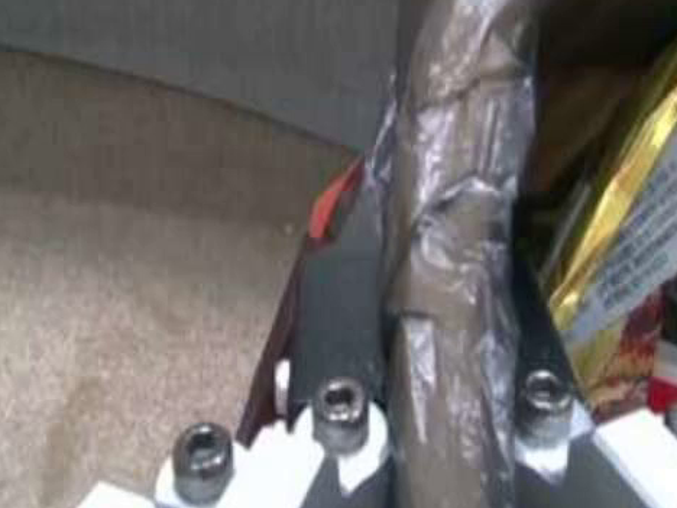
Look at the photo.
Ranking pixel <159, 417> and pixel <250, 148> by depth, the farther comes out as pixel <250, 148>.
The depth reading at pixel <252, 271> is 55.1 cm.
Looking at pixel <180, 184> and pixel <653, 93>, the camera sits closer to pixel <653, 93>.
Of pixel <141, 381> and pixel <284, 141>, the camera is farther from pixel <284, 141>.
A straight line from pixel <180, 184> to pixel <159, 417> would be 16.1 cm long.
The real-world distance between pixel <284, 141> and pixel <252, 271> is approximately 11.1 cm.
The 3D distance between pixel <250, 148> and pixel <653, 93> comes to 44.1 cm.
